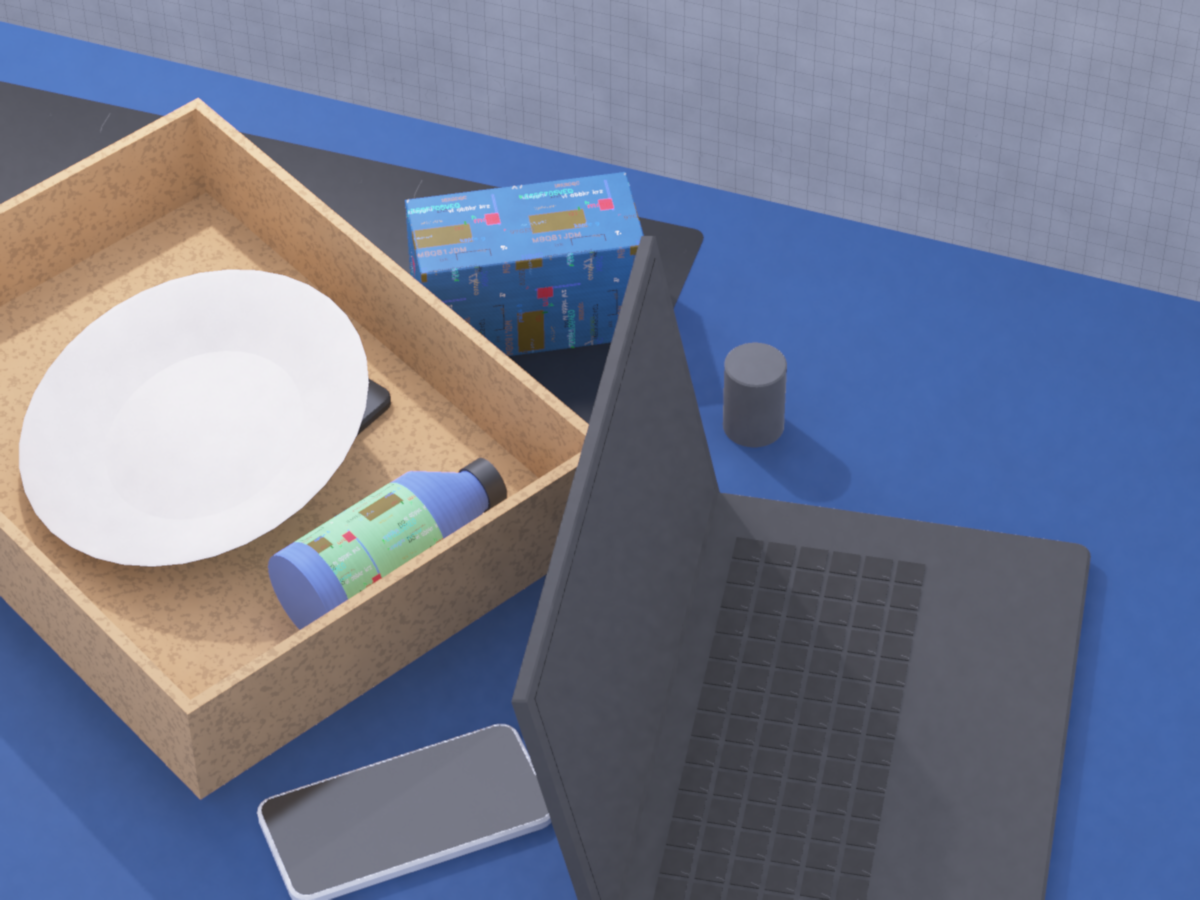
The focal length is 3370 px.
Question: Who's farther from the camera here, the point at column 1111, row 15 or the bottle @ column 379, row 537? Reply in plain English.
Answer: The farther one is the point at column 1111, row 15.

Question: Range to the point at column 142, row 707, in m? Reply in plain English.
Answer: Close to 1.85 m.

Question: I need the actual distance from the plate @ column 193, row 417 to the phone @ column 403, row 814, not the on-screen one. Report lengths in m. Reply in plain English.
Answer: Close to 0.31 m.

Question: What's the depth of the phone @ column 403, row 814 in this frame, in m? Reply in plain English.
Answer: The phone @ column 403, row 814 sits about 1.84 m away.

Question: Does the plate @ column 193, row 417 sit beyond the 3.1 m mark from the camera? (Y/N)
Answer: N.

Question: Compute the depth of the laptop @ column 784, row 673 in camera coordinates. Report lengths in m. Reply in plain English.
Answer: The laptop @ column 784, row 673 sits about 1.90 m away.

